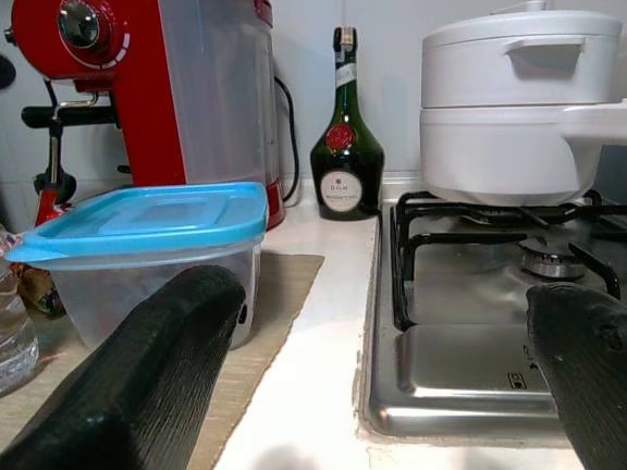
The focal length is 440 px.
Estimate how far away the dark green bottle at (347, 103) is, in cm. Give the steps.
Real size: about 23.5 cm
Endpoints: (347, 27), (347, 220)
Size in pixels = 220 - 27 = 193 px
Depth = focal length * real size / size in pixels = 440 * 23.5 / 193 = 53.6 cm
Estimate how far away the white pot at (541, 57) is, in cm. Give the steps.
Real size: about 17.5 cm
Endpoints: (422, 61), (615, 56)
Size in pixels = sqrt((615 - 422)^2 + (61 - 56)^2) = 193 px
Depth = focal length * real size / size in pixels = 440 * 17.5 / 193 = 39.9 cm
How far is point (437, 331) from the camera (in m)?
0.248
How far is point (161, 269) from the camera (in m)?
0.226
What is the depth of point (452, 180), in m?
0.441
